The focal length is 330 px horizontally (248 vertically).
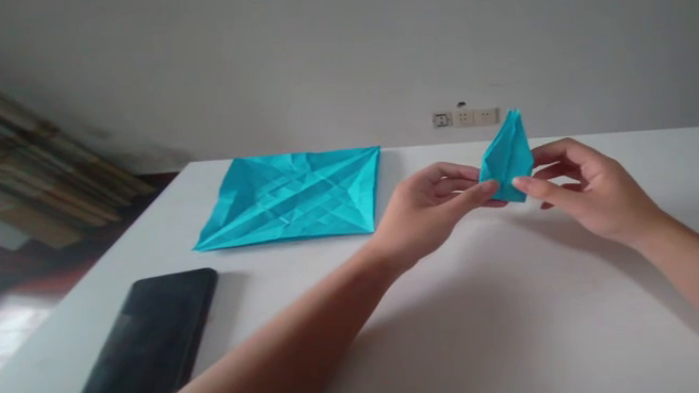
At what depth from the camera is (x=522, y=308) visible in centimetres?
25.4

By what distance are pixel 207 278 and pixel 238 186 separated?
7.16 inches

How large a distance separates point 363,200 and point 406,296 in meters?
0.18

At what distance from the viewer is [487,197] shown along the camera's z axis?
0.28 meters

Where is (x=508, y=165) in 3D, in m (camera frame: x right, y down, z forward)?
(0.132, -0.037, 0.261)

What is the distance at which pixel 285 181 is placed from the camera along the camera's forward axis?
519 mm

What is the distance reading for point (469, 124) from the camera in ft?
4.01

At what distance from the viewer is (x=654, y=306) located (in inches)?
8.26

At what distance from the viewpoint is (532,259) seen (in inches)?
11.29

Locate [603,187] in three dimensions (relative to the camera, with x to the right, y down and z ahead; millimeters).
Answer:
(197, -13, 218)

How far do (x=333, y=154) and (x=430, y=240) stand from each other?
1.004ft

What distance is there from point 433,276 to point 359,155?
0.28 meters

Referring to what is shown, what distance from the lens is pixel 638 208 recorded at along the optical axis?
20.5 centimetres

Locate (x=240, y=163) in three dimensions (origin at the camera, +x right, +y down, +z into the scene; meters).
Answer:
(-0.144, -0.059, 0.554)

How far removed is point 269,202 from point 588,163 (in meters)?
0.39

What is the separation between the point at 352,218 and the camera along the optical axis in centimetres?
41.6

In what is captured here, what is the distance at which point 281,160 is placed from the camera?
543mm
